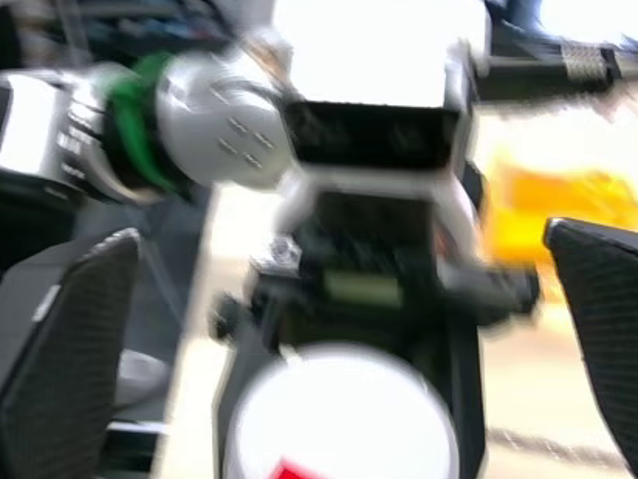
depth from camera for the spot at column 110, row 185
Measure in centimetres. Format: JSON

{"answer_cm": 29.3}

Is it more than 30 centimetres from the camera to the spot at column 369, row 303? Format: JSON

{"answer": false}

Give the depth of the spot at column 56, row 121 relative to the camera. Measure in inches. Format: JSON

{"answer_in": 11.3}

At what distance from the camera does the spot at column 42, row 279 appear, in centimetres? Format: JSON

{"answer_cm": 7.4}

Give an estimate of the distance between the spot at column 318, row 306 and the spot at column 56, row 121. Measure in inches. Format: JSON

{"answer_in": 7.7}

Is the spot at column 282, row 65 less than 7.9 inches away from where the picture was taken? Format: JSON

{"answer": true}

